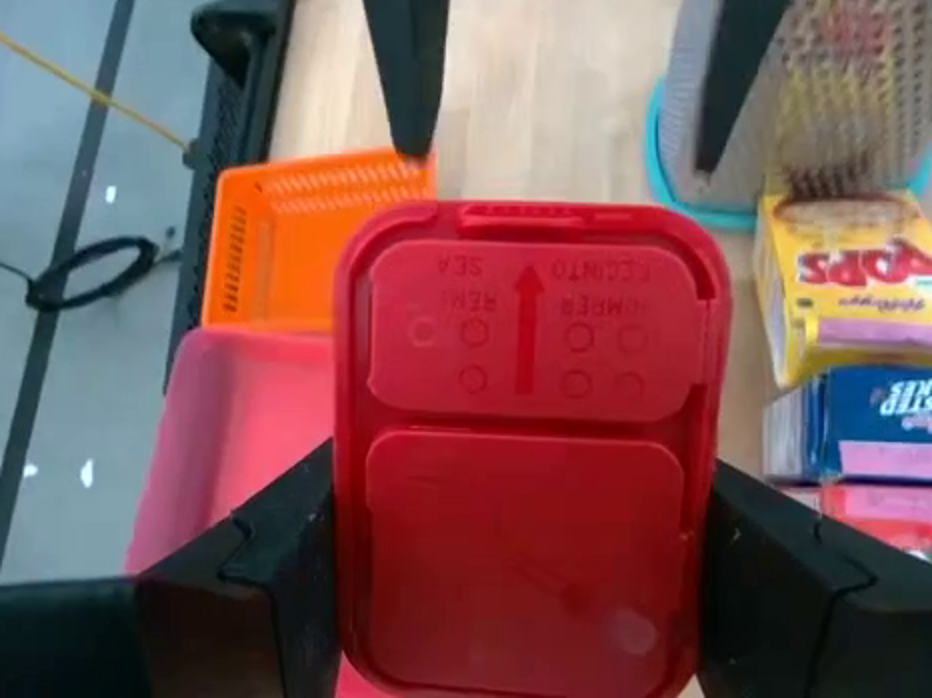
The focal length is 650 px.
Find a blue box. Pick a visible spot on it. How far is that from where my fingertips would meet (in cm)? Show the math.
Where the fingertips would meet: at (503, 457), depth ≈ 11.0 cm
Blue box: at (921, 427), depth ≈ 23.6 cm
Forward = object depth − fingertip depth = 23.6 − 11.0 = 12.6 cm
Right of the fingertips ≈ 16.6 cm
Down from the fingertips ≈ 1.1 cm
Total distance = √(forward² + right² + down²) = √(12.6² + 16.6² + 1.1²) = 20.9 cm
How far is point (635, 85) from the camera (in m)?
0.430
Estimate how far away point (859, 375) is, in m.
0.243
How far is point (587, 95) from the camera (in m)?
0.438
